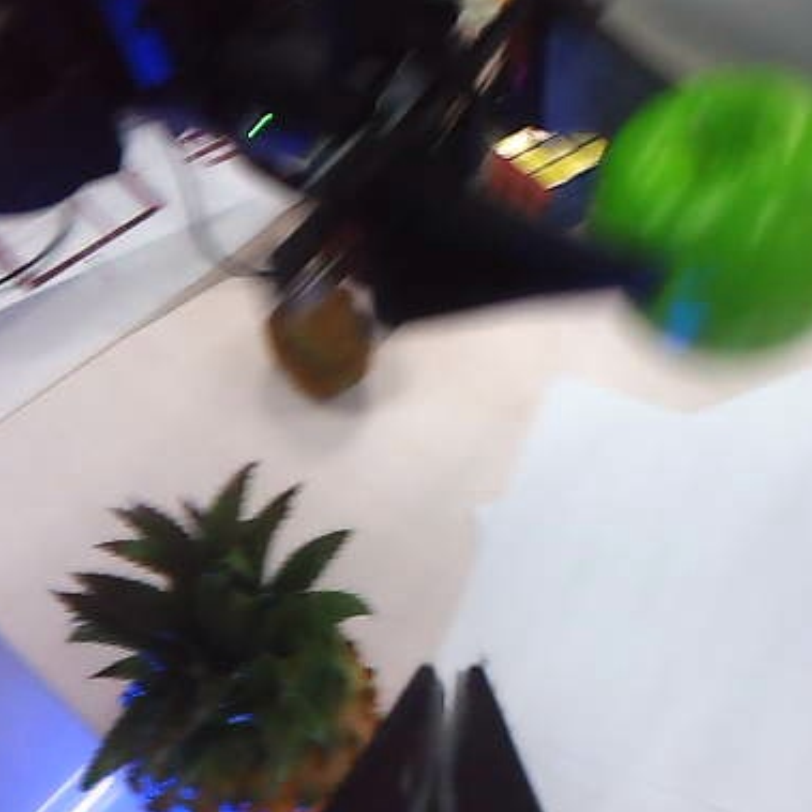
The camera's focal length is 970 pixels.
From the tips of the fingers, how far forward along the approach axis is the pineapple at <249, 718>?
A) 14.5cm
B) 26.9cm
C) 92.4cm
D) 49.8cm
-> A
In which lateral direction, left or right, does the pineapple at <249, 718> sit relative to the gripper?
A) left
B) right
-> A
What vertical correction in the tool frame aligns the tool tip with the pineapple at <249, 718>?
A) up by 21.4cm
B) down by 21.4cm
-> B
